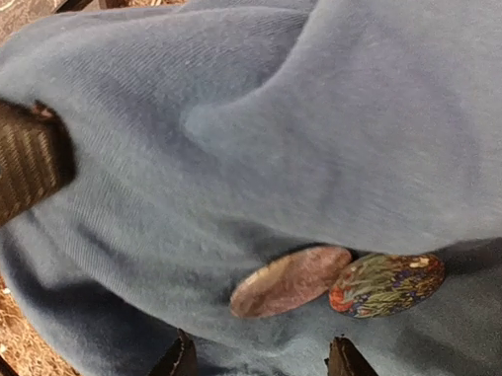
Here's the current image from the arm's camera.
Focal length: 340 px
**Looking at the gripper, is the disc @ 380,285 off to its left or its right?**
Right.

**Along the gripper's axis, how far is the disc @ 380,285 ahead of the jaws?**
2.7 cm.

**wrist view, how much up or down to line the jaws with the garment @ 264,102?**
Up: 7.5 cm.

